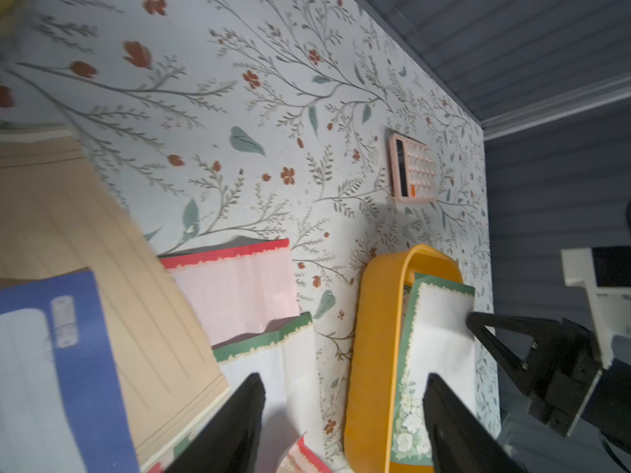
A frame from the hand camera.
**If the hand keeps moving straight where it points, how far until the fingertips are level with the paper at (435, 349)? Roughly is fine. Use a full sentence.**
The remaining forward travel before the fingers are even with the paper at (435, 349) is 5 in.

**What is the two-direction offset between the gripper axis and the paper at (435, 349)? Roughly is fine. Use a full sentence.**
It's 4 in to the right and 5 in down in the gripper's frame.

